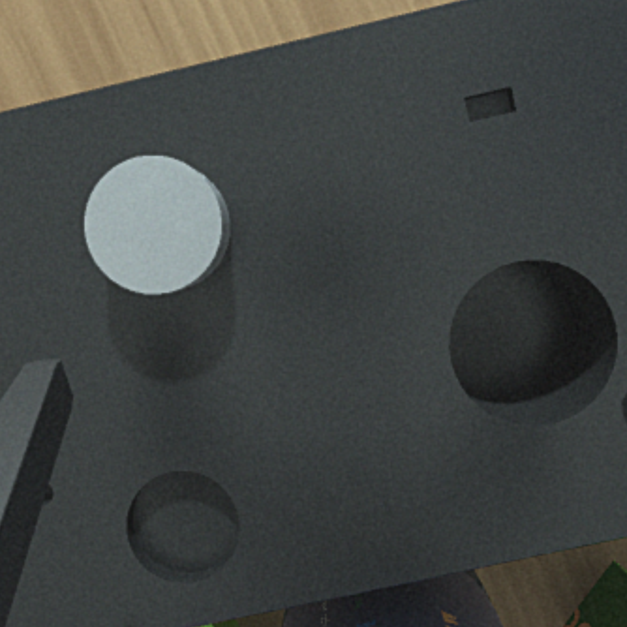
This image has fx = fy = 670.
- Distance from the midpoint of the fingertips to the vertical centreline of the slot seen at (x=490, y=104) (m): 0.060
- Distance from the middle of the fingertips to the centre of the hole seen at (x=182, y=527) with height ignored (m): 0.052
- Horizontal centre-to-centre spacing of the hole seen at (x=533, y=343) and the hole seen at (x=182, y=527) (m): 0.085
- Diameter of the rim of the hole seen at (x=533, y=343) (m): 0.035
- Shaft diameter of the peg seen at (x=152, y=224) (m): 0.027
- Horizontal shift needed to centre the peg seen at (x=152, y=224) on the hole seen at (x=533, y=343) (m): 0.081
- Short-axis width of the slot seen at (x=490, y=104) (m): 0.005
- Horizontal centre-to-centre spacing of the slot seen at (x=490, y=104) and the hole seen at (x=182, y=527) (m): 0.112
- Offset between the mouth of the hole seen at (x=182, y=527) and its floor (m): 0.005
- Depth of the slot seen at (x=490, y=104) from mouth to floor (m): 0.003
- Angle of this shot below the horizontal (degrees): 85
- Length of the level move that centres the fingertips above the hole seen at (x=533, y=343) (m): 0.040
